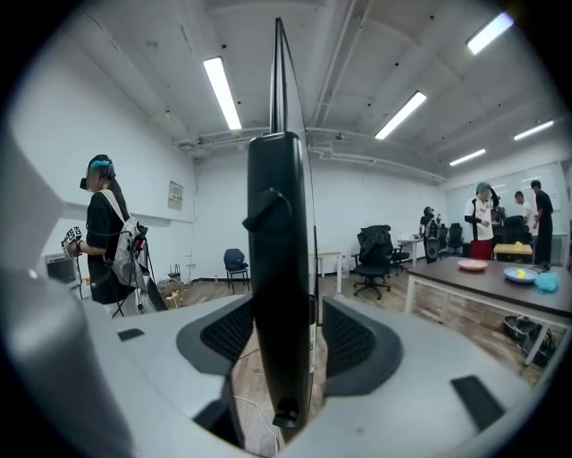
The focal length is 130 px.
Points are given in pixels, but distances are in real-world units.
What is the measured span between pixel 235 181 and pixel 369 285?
3630 millimetres

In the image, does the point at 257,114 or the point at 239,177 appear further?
the point at 239,177

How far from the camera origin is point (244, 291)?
249.3cm

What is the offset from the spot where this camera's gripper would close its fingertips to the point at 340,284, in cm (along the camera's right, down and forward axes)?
(95.5, 94.9, 216.7)

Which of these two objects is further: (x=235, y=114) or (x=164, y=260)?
(x=164, y=260)

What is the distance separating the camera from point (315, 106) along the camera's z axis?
1.93 m

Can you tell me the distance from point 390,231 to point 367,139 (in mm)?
2512

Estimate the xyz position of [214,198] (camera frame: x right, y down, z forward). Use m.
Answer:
(-1.774, -0.773, 3.000)

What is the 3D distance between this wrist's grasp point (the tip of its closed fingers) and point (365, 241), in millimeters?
2611

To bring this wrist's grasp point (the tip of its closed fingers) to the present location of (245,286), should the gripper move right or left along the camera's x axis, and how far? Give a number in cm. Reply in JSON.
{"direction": "left", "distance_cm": 92.2}

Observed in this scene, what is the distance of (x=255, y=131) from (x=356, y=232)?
3276 mm

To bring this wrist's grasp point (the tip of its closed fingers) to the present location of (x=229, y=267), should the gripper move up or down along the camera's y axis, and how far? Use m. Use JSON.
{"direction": "down", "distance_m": 0.702}

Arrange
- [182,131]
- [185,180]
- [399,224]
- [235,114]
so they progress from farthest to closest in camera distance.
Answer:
[399,224] → [185,180] → [182,131] → [235,114]

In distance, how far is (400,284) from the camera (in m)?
2.10

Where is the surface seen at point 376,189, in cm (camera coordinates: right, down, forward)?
(242.1, -111.4, 322.1)

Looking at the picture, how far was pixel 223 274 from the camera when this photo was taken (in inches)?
117.97

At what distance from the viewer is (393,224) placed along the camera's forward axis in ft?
10.63

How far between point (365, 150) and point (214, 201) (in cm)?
410.7

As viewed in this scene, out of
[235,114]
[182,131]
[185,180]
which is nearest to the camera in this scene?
[235,114]

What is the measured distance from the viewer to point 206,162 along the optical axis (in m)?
2.97

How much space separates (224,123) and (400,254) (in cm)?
495.1

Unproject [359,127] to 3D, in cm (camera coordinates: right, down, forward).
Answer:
(178.3, -255.1, 264.8)

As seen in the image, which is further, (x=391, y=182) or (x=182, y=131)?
(x=391, y=182)

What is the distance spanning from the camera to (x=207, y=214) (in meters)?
2.98

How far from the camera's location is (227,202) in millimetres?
3029

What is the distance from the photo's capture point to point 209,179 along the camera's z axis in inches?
117.55

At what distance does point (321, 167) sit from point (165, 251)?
387.4cm
